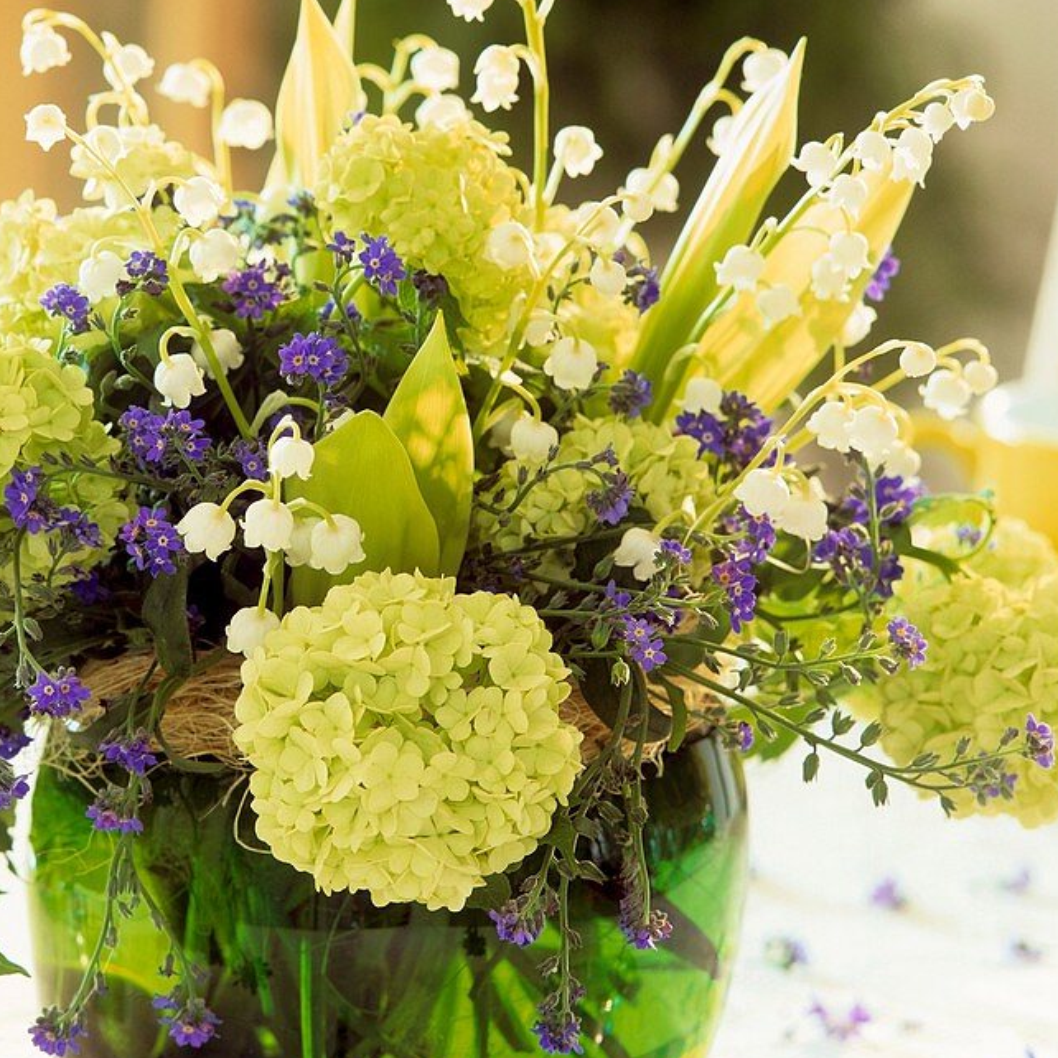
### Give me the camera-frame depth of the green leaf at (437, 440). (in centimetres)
about 83 centimetres

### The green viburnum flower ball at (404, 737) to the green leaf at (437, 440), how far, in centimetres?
about 8 centimetres

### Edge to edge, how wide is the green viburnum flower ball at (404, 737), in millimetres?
about 70 millimetres

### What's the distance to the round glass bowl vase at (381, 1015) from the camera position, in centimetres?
about 84 centimetres

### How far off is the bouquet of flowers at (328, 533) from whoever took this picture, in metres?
about 0.80 metres

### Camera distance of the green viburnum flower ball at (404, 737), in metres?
about 0.78 metres

